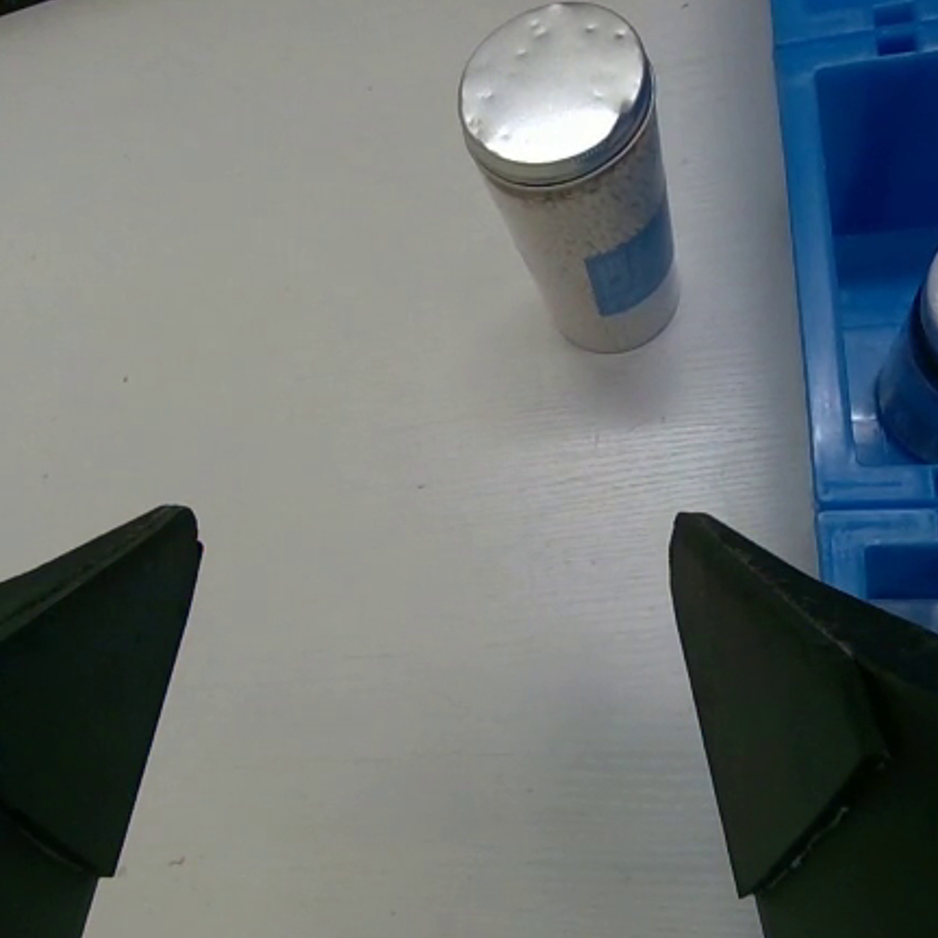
How far does the TCP still need to travel forward to reach the level of the short silver-lidded jar, in inches? A rough figure will do. Digits only.
6
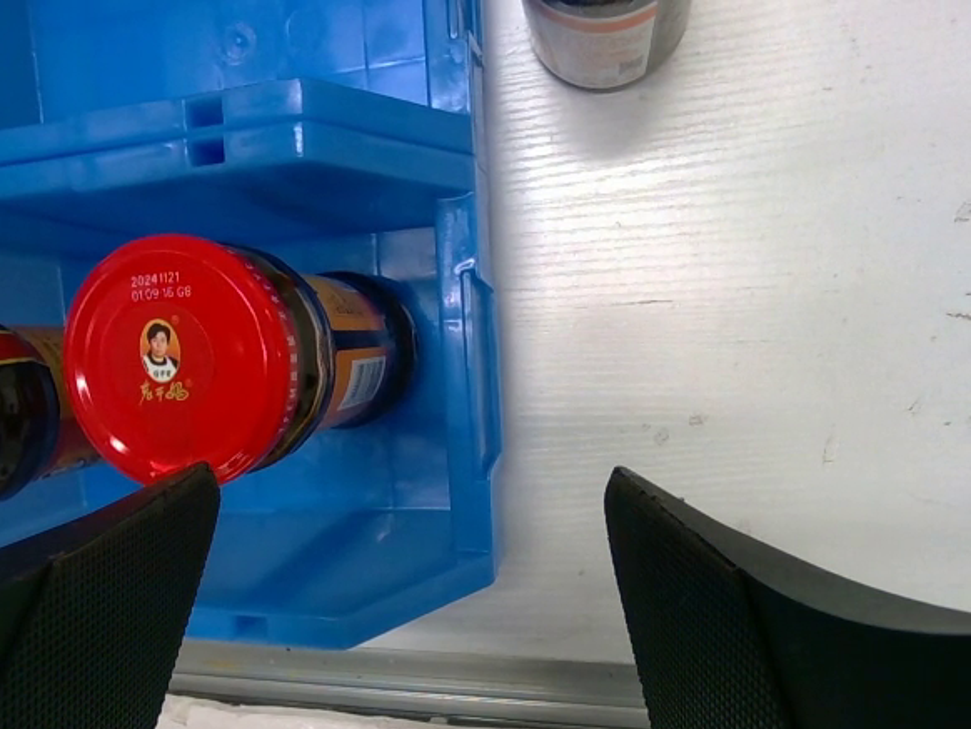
How far does the TCP still need to travel forward to reach the level of the blue bin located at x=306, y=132, in inches? A rough figure will do. Digits only.
3
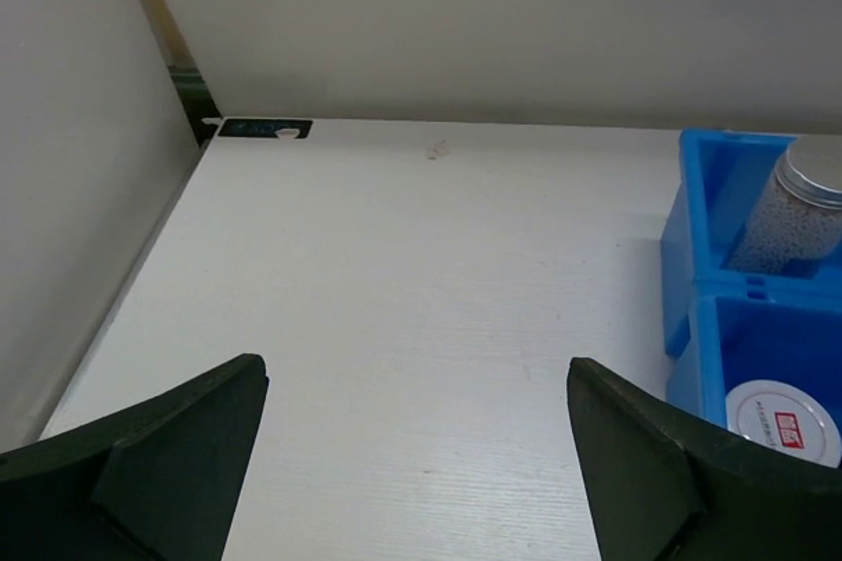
How far does the TCP still need to travel forward to reach the level of the blue bin located at x=724, y=166, in inches? A rough figure will do. Digits only.
11
